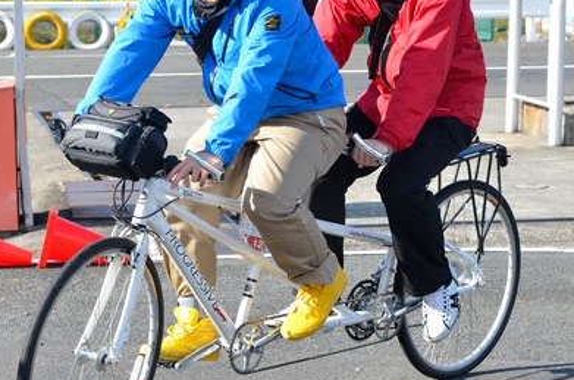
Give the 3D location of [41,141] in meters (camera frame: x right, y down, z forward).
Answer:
(-2.09, -0.41, 10.91)

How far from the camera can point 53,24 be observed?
22.2 meters

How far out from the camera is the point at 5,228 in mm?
7991

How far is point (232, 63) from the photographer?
4480 millimetres

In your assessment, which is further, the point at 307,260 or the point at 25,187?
the point at 25,187

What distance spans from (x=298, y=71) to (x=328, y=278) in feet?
2.49

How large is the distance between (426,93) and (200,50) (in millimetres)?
869

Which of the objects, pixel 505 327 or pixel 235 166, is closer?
pixel 235 166

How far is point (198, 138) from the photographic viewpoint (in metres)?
4.65

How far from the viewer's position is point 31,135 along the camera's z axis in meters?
11.2

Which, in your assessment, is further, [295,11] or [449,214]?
[449,214]

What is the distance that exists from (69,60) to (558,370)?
15.0 m

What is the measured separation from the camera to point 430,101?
15.8 feet

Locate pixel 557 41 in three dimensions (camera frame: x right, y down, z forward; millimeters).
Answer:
(2240, -1233, 10854)

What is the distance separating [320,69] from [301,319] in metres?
0.91

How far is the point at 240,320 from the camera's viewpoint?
4722mm

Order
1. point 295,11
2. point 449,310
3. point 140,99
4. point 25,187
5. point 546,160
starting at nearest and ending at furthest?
1. point 295,11
2. point 449,310
3. point 25,187
4. point 546,160
5. point 140,99

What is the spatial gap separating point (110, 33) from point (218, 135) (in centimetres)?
1823

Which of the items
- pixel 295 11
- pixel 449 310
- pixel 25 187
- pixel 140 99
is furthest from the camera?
pixel 140 99

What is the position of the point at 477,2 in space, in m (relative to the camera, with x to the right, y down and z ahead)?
(3.10, -3.06, 21.15)

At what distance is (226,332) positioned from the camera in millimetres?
4626

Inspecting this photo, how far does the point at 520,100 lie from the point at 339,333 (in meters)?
5.92

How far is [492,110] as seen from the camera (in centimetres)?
1327
